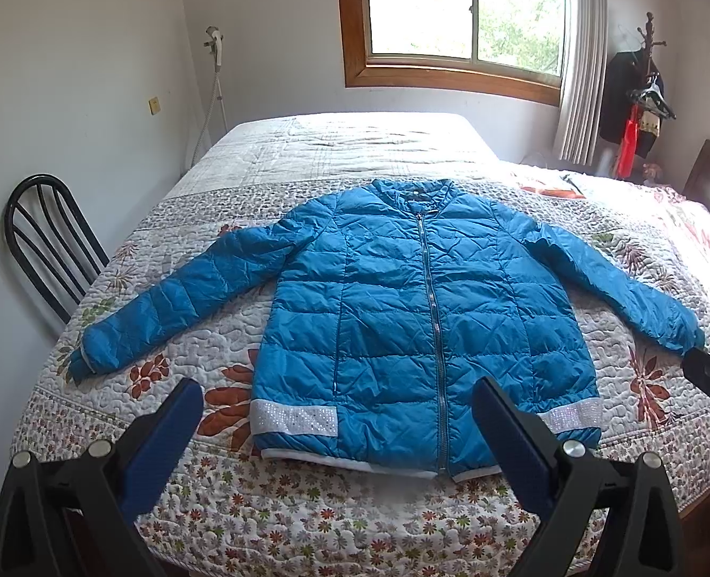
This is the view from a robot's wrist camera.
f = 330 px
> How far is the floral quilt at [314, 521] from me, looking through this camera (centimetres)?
27.0 centimeters.
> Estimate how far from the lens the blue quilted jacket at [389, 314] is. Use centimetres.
42.6 centimeters.
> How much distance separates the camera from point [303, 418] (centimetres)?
32.9 centimeters.
